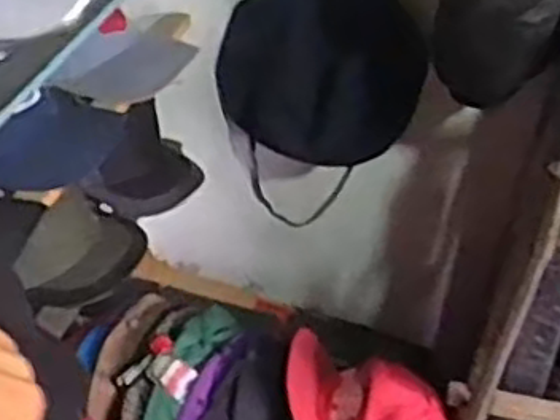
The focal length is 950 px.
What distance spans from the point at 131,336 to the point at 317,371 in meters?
0.23

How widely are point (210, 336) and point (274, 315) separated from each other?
8.30 inches

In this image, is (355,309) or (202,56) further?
(355,309)

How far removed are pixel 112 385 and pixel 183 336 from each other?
0.343 feet

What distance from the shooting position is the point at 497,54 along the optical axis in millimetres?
992

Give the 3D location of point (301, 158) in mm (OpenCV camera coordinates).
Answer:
(29, -71, 1310)

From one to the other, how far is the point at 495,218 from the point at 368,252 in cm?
21.5

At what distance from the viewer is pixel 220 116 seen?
134.0 cm

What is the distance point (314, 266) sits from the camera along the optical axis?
4.760ft

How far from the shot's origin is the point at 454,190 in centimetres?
131.2

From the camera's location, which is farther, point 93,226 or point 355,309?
point 355,309

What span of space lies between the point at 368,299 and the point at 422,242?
0.14 m

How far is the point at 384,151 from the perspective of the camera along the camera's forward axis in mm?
1295

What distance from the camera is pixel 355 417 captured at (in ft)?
3.84

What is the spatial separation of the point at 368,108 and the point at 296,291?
0.37 metres

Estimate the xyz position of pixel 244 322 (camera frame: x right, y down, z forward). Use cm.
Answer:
(-5.2, 16.0, 138.1)

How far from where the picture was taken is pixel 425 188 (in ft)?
4.34

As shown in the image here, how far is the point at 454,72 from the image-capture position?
1.05 metres

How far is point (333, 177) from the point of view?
1326mm

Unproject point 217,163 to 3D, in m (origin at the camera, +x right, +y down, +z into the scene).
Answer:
(-0.092, -0.069, 1.385)

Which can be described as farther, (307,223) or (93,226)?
(307,223)
